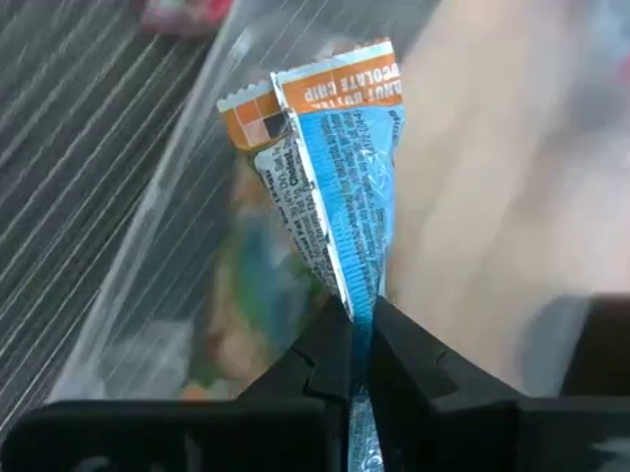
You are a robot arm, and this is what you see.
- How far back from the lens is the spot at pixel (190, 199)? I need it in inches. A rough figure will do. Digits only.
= 7
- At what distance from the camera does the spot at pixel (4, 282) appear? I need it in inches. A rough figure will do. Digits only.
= 6
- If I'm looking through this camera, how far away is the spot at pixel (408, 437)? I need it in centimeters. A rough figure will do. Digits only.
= 7
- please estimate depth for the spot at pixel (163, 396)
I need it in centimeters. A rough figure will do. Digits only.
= 17
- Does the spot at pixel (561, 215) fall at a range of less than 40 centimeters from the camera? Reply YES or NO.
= YES
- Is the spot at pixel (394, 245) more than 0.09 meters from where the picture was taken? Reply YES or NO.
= YES
